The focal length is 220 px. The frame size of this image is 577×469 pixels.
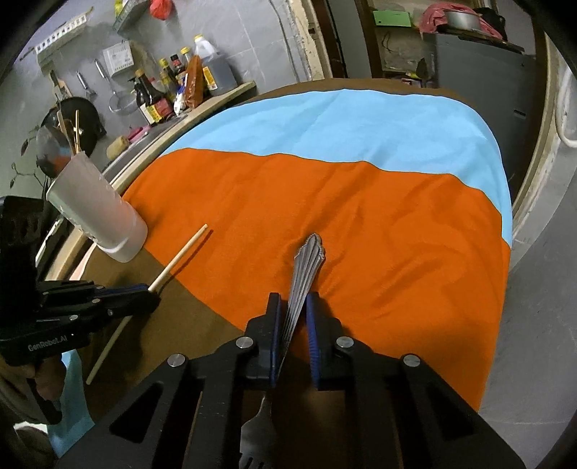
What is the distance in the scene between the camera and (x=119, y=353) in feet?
0.42

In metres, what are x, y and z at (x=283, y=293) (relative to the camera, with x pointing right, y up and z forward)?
(-0.004, -0.030, 0.130)

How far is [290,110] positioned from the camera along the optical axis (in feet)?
0.86

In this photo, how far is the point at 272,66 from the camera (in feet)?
1.73

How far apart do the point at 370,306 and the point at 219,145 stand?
26.2 cm

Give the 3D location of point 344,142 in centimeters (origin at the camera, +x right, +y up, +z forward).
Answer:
(5.3, 9.7, 19.3)

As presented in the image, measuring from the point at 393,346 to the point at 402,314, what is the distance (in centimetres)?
1.8

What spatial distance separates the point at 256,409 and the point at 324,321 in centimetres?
6.1

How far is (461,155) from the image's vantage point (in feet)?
0.46

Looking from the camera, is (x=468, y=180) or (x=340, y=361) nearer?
(x=340, y=361)

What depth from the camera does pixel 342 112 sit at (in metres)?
0.22

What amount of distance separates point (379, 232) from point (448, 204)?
5.9cm

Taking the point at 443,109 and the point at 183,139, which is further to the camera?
the point at 183,139

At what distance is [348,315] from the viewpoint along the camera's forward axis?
0.368ft

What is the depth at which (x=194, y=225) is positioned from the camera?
0.628 ft

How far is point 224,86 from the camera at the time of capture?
0.57 metres

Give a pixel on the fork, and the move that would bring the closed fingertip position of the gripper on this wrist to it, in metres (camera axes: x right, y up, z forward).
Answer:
[307, 263], offset (0.009, 0.024, 0.003)

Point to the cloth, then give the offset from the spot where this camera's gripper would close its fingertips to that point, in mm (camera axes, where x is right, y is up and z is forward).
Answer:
(361, 224), offset (46, 49, 14)
